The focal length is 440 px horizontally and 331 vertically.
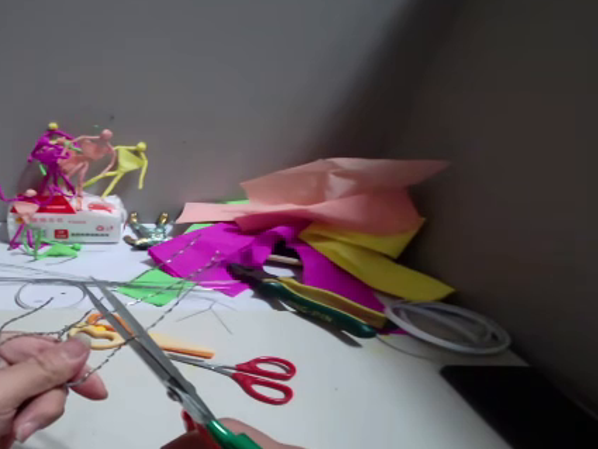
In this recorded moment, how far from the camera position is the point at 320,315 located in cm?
48.0

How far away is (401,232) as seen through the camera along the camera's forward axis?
651 millimetres

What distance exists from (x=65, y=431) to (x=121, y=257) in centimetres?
33.6

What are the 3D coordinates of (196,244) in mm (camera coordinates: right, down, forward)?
(-119, 29, 589)

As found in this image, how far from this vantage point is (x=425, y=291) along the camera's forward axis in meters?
0.59

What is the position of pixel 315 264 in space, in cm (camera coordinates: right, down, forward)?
(1.9, 6.4, 59.7)

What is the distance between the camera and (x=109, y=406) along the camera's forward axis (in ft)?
0.98

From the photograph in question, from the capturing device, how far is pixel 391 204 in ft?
2.10

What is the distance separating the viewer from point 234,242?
24.10 inches

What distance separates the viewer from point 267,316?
0.49 meters

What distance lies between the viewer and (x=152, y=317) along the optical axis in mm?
433

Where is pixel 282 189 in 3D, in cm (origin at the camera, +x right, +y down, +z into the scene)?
(-2.1, -6.0, 64.5)

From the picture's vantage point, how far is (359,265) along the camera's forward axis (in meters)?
0.60
